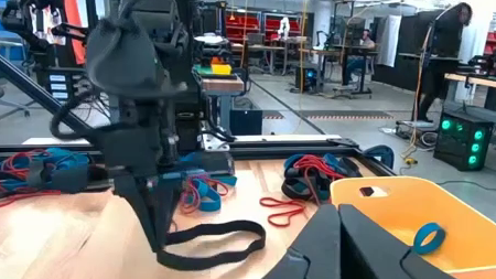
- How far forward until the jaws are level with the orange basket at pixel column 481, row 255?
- 23.0 cm more.
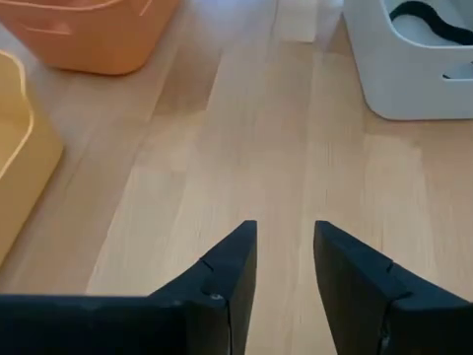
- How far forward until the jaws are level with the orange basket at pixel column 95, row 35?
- 19.0 cm more.
